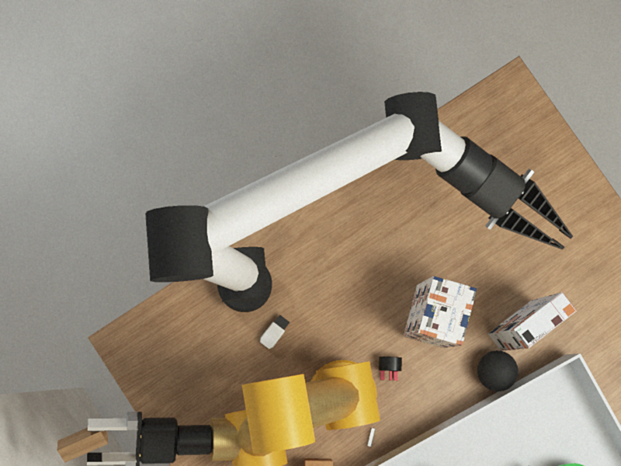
please estimate depth for the block @ (81, 443)
I need it in metres.
1.46 m

Give the depth of the charger @ (390, 366) relative to the camera. I need it in metres.
1.59 m

How far off is the box @ (440, 312) from whoever took this picture, in metres?
1.48 m

Which is closer: the spot at (599, 207), the spot at (8, 203)?
the spot at (599, 207)

Tell me: the spot at (494, 367) or the spot at (155, 144), which is nearer the camera?
the spot at (494, 367)

